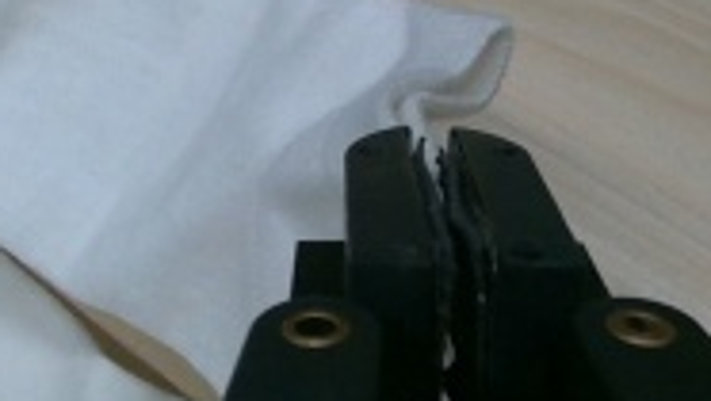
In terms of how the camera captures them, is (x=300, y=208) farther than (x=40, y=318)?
No

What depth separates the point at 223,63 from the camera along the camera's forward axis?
0.572 feet

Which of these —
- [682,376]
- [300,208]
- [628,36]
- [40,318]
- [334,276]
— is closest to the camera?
[682,376]

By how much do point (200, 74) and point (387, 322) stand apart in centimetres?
11.0

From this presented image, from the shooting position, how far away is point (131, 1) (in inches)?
7.11

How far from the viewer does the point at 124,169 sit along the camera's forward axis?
0.566 ft

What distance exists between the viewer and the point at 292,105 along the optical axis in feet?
0.532

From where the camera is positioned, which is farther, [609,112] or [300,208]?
[609,112]

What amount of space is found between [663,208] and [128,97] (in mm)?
120

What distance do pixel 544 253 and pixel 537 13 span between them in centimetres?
15.3

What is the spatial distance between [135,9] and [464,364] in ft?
0.421

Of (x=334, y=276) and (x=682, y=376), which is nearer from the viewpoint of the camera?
(x=682, y=376)

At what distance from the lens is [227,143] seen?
0.541 feet

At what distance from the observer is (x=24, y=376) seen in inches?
7.12

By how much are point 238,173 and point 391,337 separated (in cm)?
8.8

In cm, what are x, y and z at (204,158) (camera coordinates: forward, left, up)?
(16.6, 3.0, 0.9)

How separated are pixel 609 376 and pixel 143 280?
0.118m

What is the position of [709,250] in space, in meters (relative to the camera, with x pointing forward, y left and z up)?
(0.181, -0.077, -0.011)

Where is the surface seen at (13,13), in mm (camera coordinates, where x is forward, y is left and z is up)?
(180, 75, 41)

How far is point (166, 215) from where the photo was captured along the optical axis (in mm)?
165

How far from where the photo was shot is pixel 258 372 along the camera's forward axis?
66 mm

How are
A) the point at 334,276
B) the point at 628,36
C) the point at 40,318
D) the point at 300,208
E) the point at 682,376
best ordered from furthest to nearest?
the point at 628,36 > the point at 40,318 > the point at 300,208 > the point at 334,276 > the point at 682,376

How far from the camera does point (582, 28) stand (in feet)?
0.695
